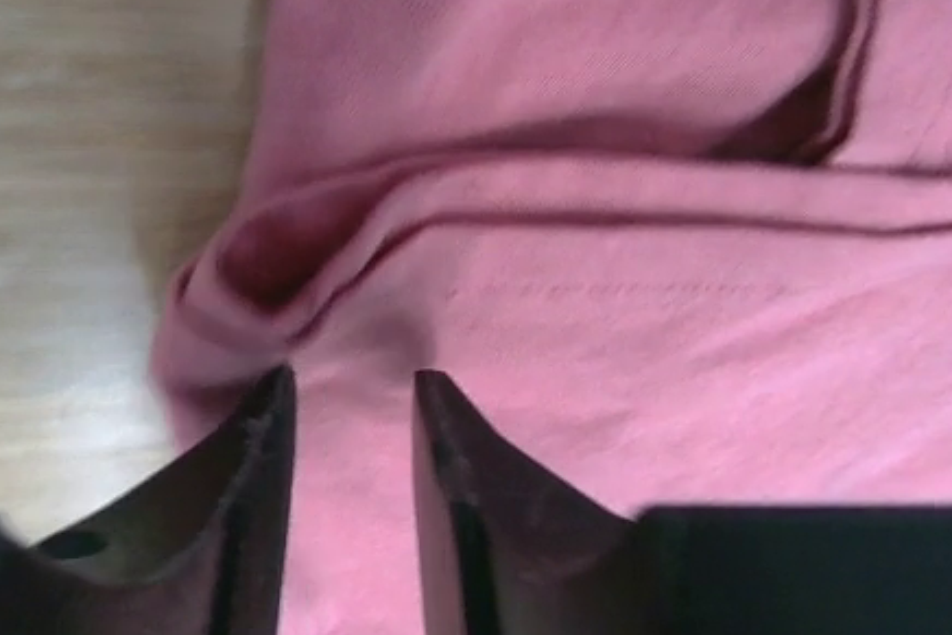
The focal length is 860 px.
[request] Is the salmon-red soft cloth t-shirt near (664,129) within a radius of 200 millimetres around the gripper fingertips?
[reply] yep
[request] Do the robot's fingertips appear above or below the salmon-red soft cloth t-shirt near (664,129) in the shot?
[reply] below
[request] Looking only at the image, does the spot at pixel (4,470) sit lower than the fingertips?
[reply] yep
